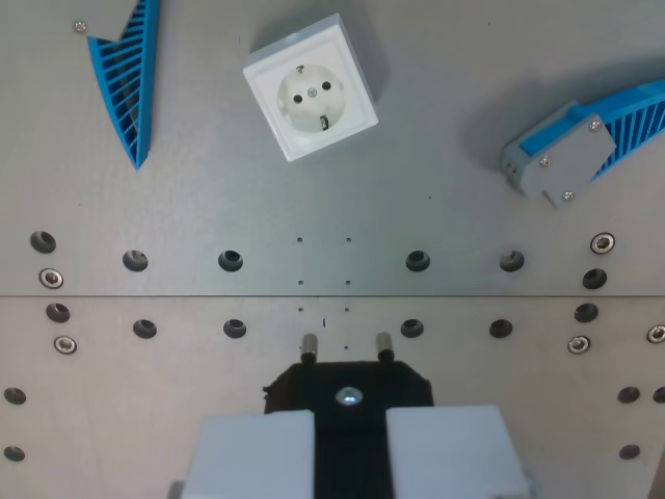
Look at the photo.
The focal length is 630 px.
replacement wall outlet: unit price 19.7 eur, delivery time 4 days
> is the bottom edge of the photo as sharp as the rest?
no, the close-up parts there look blurry
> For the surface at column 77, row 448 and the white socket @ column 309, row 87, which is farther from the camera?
As for the surface at column 77, row 448 and the white socket @ column 309, row 87, the farther away is the surface at column 77, row 448.
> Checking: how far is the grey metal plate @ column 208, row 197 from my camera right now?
The distance between the lens and the grey metal plate @ column 208, row 197 is 0.45 m.
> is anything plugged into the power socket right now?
no, the socket is empty.
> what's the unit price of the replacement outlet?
the unit price is 19.7 eur.
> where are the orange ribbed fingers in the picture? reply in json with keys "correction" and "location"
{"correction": "the ribbed fingers are blue, not orange", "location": "one at the upper left and one at the upper right"}
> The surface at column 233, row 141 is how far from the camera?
By my estimate, the surface at column 233, row 141 is 0.43 m from the camera.
